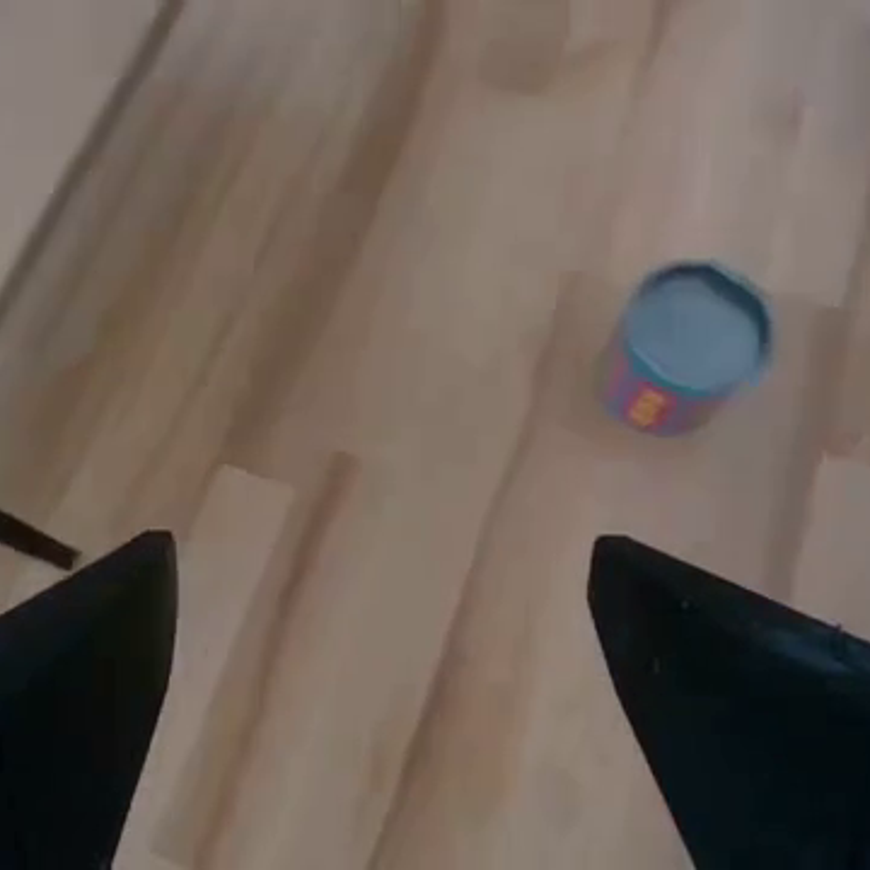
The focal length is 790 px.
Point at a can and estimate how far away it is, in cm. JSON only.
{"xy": [692, 346], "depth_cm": 34.7}
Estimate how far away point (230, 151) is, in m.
0.466
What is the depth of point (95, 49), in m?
0.305
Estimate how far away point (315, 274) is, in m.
0.433
